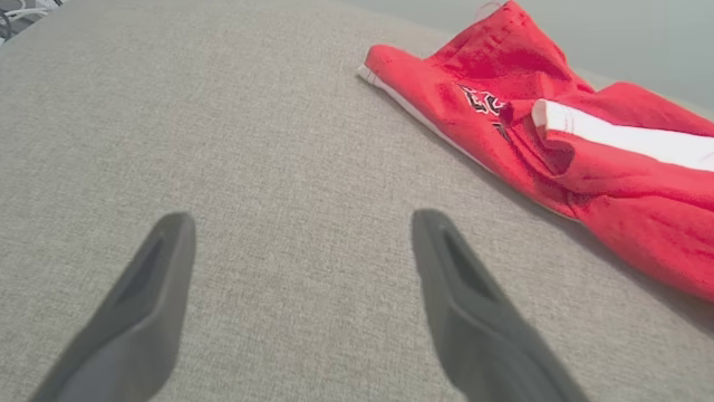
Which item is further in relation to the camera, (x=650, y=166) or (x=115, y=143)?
(x=650, y=166)

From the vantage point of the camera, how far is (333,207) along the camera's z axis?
267 millimetres

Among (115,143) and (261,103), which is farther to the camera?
(261,103)

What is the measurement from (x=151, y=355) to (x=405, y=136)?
26.3 centimetres

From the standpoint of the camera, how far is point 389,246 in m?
0.257

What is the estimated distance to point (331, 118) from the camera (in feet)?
1.052

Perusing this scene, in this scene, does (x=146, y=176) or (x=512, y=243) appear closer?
(x=146, y=176)

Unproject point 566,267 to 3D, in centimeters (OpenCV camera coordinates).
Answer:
(10.1, 3.3, 27.8)

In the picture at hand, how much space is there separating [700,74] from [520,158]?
25.97 inches

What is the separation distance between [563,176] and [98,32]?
0.304 meters

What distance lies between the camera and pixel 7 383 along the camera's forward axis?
177 millimetres

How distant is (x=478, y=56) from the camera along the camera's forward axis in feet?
1.257

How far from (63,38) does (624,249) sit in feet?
1.161

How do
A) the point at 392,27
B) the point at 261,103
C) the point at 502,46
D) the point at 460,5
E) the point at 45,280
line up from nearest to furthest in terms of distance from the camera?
the point at 45,280 → the point at 261,103 → the point at 502,46 → the point at 392,27 → the point at 460,5

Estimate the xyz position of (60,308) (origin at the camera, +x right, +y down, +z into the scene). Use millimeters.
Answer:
(-112, 41, 198)

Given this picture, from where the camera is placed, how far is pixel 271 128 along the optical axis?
0.988 ft

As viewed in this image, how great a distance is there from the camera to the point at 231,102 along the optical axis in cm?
31.4

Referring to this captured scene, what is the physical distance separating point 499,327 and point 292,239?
6.92 inches

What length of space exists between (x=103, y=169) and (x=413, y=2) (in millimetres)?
631

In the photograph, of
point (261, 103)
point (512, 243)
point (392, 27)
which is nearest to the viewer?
point (512, 243)

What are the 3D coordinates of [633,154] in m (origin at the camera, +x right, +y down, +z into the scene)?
(0.147, -0.025, 0.304)

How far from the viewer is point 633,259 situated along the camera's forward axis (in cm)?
28.1

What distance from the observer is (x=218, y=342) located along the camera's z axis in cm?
20.5
